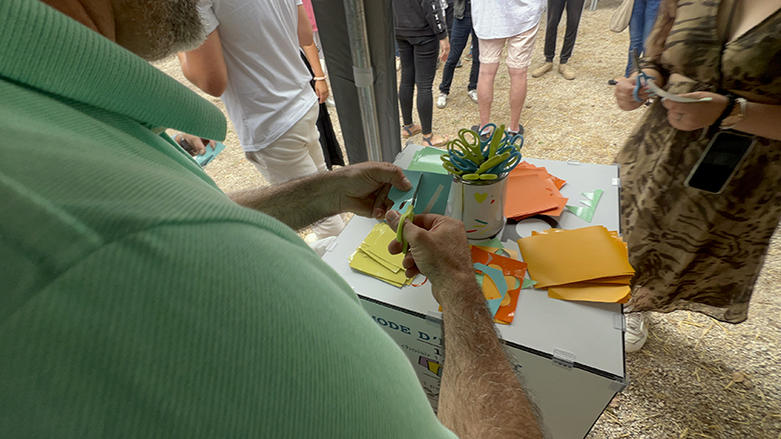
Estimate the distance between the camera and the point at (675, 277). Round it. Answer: approximately 88 cm
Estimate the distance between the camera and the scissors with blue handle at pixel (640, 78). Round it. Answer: approximately 80 cm
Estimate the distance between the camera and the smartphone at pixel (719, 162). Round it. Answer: approximately 73 cm
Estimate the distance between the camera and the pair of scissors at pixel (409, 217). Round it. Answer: approximately 62 cm
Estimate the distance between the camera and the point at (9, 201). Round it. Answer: approximately 23 cm
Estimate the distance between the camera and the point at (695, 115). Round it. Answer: approximately 70 cm
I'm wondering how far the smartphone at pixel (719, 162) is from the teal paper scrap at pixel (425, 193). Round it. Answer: approximately 52 cm
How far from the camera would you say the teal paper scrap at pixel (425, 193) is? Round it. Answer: approximately 69 cm
